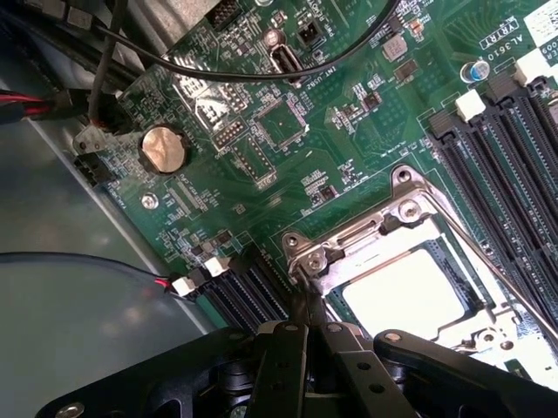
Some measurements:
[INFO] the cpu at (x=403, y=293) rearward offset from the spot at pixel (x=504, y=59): 2.8 cm.
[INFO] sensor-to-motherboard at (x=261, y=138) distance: 14.7 cm.
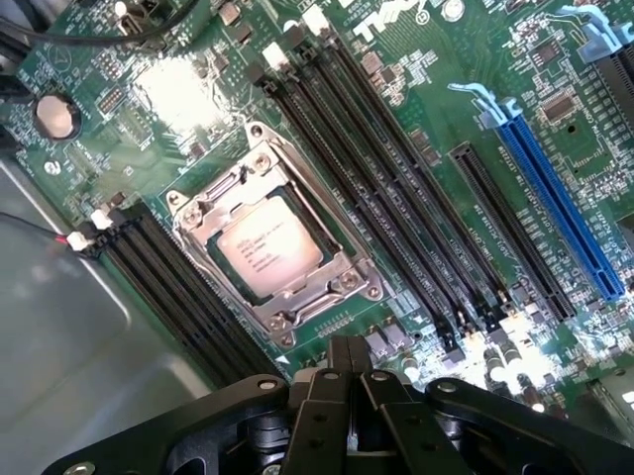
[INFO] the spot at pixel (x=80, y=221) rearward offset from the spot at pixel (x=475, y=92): 6.9 cm.
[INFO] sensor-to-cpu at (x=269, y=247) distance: 18.8 cm.
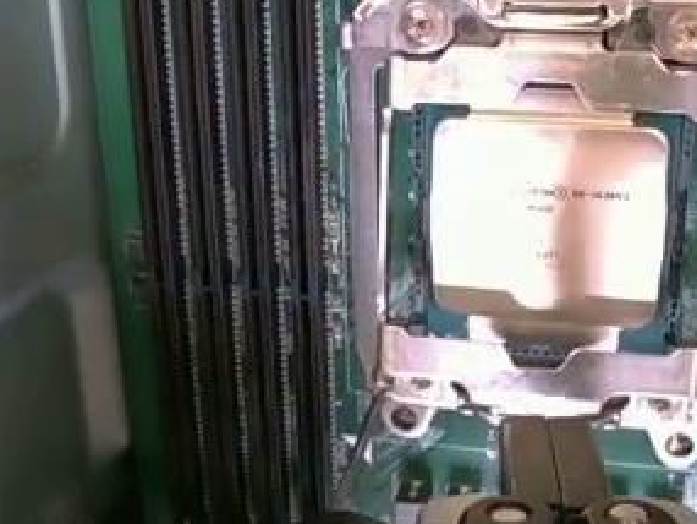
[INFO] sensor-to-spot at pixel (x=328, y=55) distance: 18.1 cm.
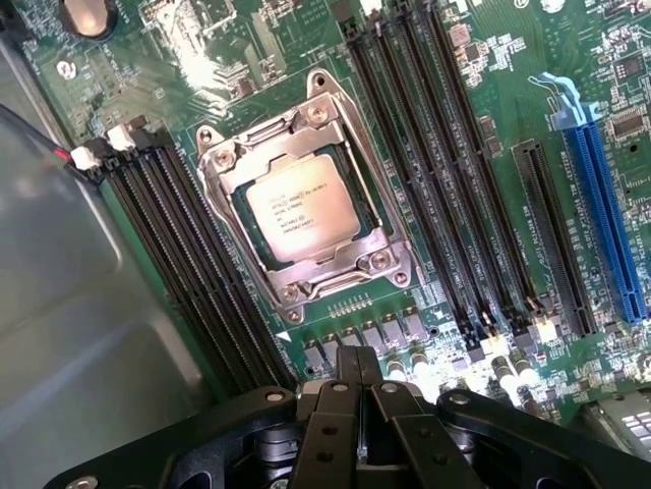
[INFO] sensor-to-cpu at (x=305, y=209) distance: 17.8 cm.
